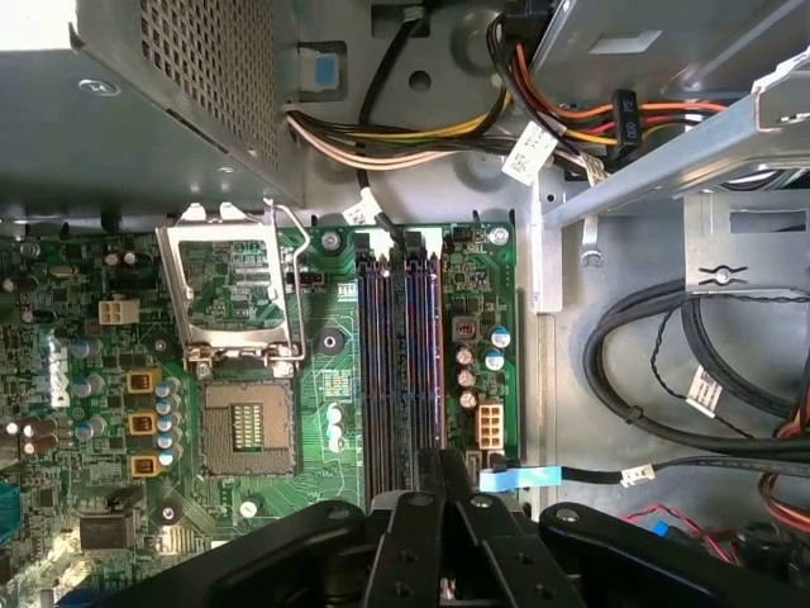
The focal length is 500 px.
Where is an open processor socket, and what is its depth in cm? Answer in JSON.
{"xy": [242, 418], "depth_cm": 21.7}
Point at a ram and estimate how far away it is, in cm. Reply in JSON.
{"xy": [424, 366], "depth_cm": 21.0}
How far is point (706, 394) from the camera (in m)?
0.220
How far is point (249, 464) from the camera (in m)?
0.217
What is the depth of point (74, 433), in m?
0.219
